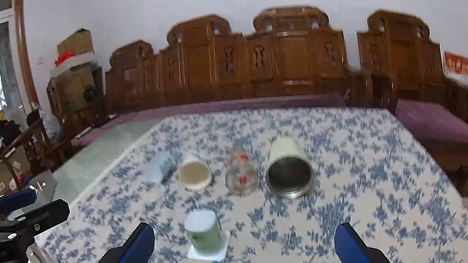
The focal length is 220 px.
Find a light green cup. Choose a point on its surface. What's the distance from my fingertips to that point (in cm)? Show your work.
Where the fingertips would meet: pixel (246, 225), depth ≈ 12.9 cm
Light green cup: pixel (202, 225), depth ≈ 30.7 cm
Forward = object depth − fingertip depth = 30.7 − 12.9 = 17.8 cm
Right of the fingertips ≈ -6.2 cm
Down from the fingertips ≈ 5.3 cm
Straight-line distance = √(forward² + right² + down²) = √(17.8² + (-6.2)² + 5.3²) = 19.6 cm
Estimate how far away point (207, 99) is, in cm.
161.3
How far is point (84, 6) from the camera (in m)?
1.476
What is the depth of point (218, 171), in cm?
54.7
